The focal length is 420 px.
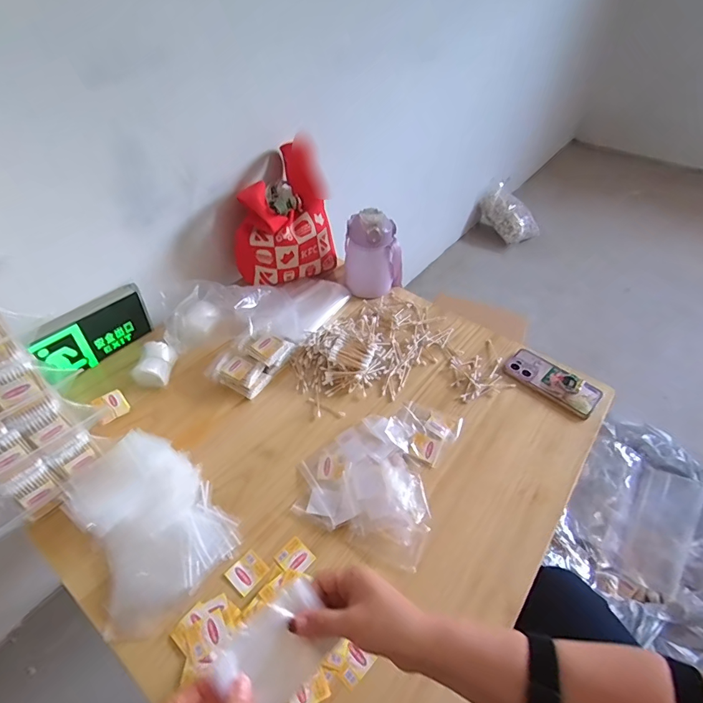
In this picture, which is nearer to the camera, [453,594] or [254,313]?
[453,594]

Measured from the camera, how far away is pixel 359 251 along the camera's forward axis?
0.848 meters

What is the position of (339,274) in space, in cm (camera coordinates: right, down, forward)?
(-2.8, -18.5, 101.1)

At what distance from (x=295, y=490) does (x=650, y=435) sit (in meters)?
0.996

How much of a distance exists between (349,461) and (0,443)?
432 mm

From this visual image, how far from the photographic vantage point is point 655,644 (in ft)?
2.712

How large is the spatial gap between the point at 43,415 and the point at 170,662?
329mm

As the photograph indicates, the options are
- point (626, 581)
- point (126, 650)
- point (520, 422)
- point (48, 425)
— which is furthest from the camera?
point (626, 581)

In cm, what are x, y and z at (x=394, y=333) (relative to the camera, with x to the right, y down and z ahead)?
(8.7, -3.5, 83.9)

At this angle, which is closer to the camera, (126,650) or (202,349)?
(126,650)

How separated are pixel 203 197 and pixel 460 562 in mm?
796

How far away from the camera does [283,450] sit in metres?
0.655

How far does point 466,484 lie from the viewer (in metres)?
0.608

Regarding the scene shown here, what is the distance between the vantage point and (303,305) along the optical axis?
0.911 metres

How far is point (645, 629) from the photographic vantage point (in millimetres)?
839

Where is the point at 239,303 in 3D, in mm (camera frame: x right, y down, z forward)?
(-200, -85, 747)

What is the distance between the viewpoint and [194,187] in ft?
2.717

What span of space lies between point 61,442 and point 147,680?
0.302m

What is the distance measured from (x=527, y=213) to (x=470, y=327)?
1549mm

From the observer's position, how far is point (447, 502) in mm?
590

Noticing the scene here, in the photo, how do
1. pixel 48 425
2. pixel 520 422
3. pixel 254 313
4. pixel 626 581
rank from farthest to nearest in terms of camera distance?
pixel 626 581 → pixel 254 313 → pixel 520 422 → pixel 48 425

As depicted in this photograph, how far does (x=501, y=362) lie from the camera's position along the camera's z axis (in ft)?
2.577

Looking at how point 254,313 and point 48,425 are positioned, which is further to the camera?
point 254,313
